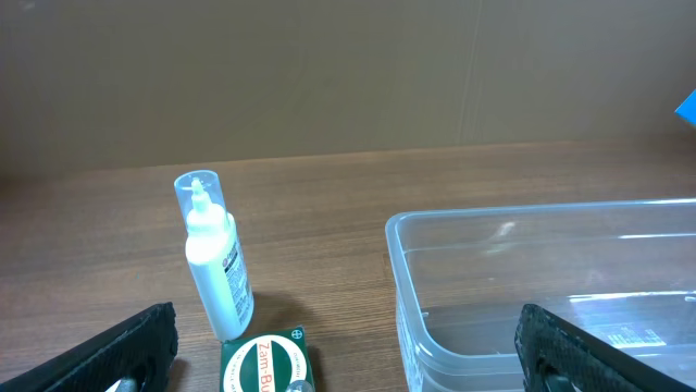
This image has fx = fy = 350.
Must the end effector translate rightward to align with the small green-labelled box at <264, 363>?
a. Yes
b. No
b
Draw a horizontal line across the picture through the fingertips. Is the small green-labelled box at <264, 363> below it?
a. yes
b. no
a
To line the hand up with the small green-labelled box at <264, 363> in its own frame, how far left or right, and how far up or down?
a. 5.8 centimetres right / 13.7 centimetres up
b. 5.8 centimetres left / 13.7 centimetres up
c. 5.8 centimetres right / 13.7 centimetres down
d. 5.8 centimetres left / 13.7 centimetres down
d
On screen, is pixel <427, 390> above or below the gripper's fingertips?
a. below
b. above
a
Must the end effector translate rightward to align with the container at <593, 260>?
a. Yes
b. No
a
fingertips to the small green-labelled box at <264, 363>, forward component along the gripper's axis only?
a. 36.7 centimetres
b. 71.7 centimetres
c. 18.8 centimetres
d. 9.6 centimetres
d
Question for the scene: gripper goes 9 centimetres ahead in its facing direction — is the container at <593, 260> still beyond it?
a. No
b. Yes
b
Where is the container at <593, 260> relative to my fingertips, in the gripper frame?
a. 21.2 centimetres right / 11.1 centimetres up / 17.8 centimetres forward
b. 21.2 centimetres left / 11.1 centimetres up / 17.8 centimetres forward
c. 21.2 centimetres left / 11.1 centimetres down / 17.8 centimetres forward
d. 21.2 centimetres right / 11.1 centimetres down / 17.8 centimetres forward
d
